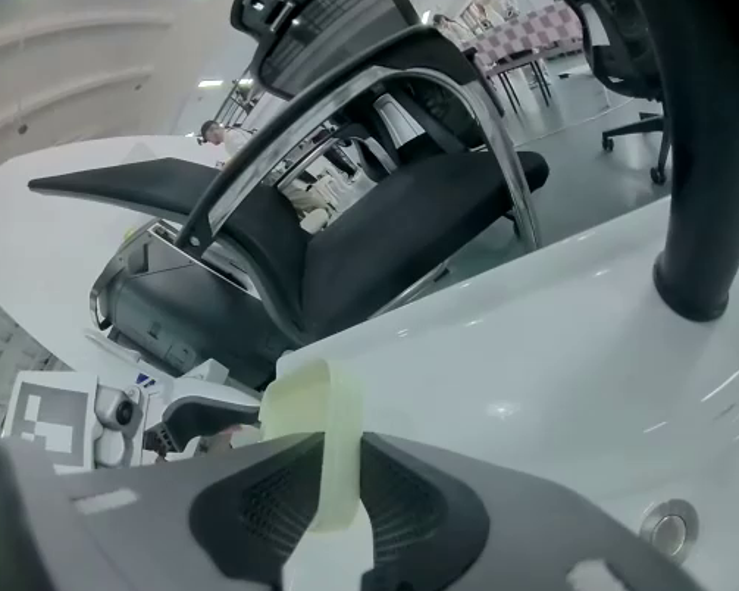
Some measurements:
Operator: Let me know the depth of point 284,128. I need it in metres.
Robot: Close to 0.166 metres.
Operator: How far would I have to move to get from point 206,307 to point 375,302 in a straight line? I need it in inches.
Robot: Roughly 34.1 inches in a straight line.
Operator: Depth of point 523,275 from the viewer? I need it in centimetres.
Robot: I'd estimate 12.3 centimetres.
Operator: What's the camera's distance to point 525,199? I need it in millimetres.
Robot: Point 525,199 sits about 254 millimetres away.
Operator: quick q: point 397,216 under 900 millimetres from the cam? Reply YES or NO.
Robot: YES
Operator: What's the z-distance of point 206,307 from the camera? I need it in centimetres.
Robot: Estimated at 80.2 centimetres.
